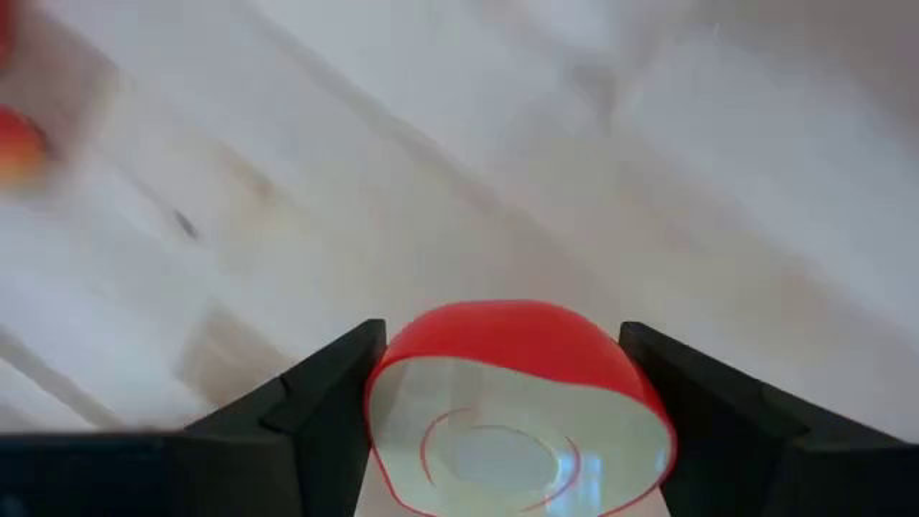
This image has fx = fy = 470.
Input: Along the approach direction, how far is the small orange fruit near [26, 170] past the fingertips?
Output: roughly 2.9 in
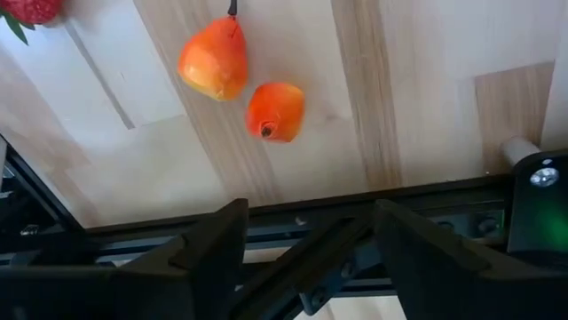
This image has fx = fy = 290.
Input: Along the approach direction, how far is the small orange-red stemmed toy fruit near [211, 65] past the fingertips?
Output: roughly 1.2 in
